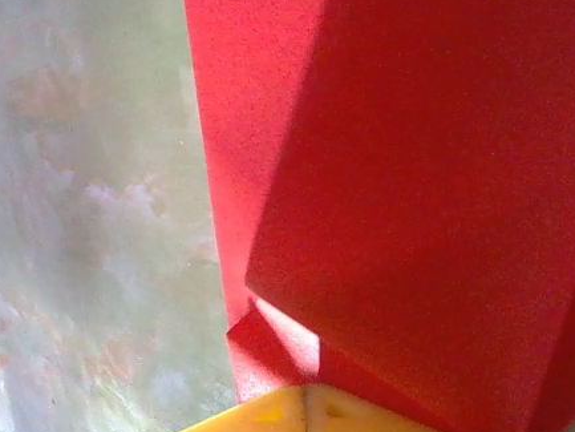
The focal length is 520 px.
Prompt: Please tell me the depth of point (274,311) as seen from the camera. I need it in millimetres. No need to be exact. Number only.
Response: 91

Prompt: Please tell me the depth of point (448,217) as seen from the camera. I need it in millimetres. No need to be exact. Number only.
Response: 61

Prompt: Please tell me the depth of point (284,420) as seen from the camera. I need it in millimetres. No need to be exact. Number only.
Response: 77

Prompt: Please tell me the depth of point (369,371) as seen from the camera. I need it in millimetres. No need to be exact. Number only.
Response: 78

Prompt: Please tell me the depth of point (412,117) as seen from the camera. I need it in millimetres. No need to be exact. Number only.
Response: 61

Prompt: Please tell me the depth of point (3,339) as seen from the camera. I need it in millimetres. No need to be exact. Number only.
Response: 297

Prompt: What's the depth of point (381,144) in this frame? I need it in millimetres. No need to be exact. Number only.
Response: 65

